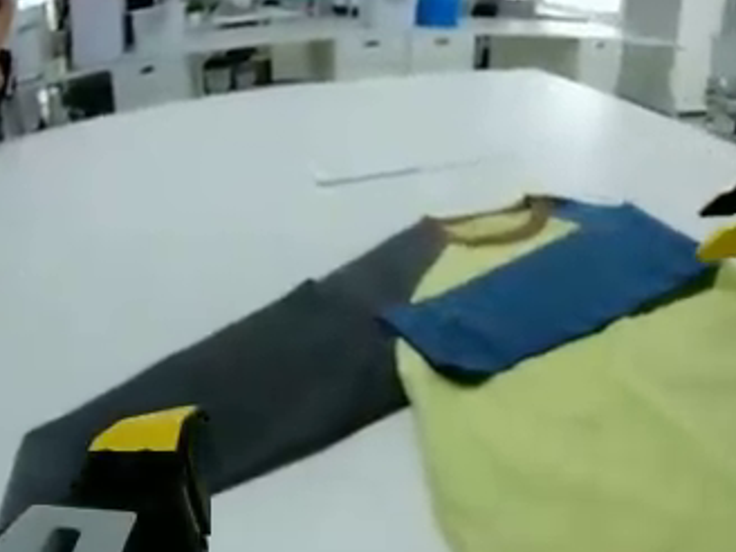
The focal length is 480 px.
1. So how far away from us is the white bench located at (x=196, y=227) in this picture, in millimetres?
About 491 mm
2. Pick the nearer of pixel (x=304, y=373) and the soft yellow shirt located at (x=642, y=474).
The soft yellow shirt located at (x=642, y=474)
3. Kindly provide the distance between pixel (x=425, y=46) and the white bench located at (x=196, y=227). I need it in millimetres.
About 2202 mm
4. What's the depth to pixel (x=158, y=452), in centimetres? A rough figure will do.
About 9 cm
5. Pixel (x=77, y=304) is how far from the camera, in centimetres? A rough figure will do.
About 38 cm
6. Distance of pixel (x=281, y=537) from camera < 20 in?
Yes
